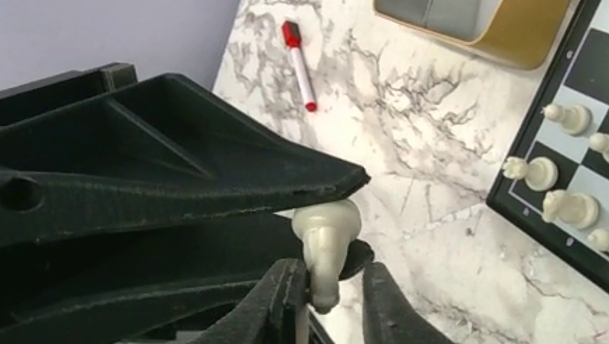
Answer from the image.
Which of the spot at pixel (x=560, y=168) and the spot at pixel (x=74, y=52) is the camera farther from?
The farther one is the spot at pixel (x=74, y=52).
Which of the spot at pixel (x=312, y=340) and the spot at pixel (x=58, y=34) is the camera farther from?
The farther one is the spot at pixel (x=58, y=34).
Which of the spot at pixel (x=416, y=157) and the spot at pixel (x=203, y=83) is the camera farther from?
The farther one is the spot at pixel (x=203, y=83).
quick q: the spot at pixel (x=332, y=137) under 100 cm from the cam? Answer yes or no.
yes
Estimate, in the real 3D scene, the distance from the spot at pixel (x=560, y=168) to the spot at pixel (x=416, y=157).
About 13.3 cm, straight-line.
How much is the distance from the spot at pixel (x=203, y=83) to the spot at pixel (x=332, y=137)?
About 33.8 cm apart.
Calculate the distance from the spot at pixel (x=58, y=34) to the spot at pixel (x=312, y=340).
Approximately 46.3 cm.
